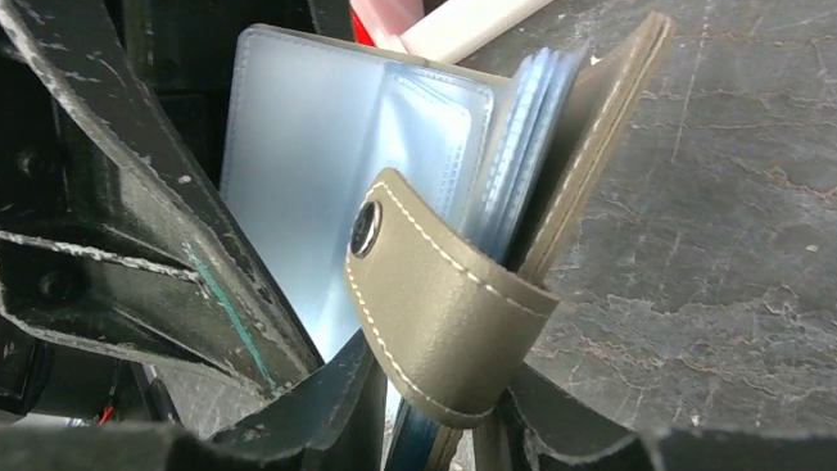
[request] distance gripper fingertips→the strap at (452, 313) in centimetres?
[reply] 7.0 centimeters
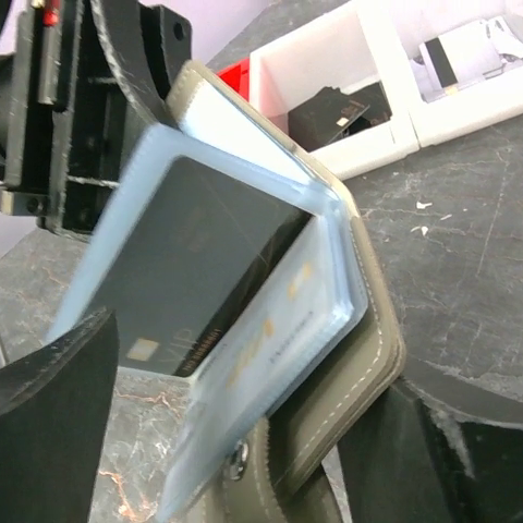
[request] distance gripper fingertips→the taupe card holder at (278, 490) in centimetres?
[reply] 5.8 centimeters
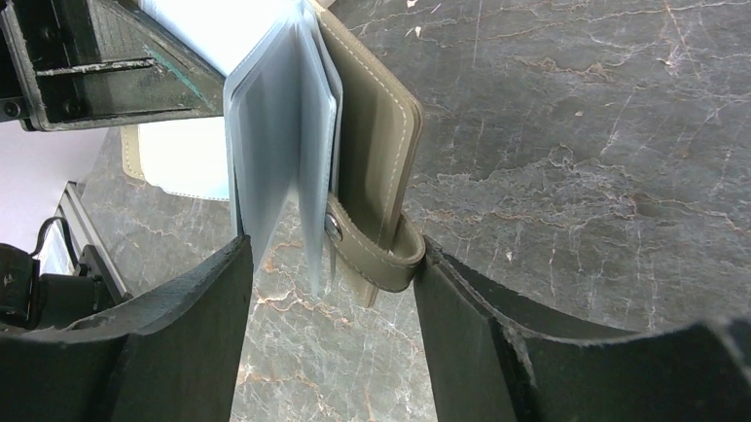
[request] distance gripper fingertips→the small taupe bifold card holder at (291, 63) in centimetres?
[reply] 6.4 centimeters
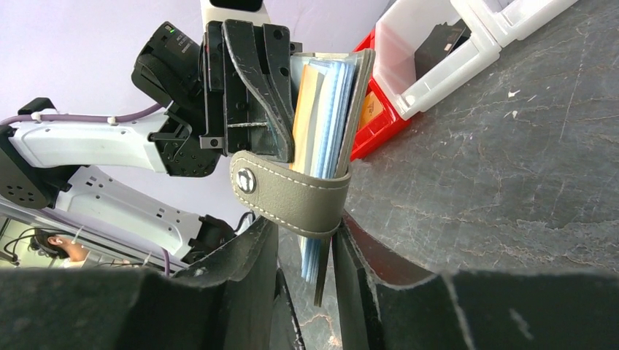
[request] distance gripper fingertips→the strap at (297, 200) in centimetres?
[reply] 4.3 centimeters
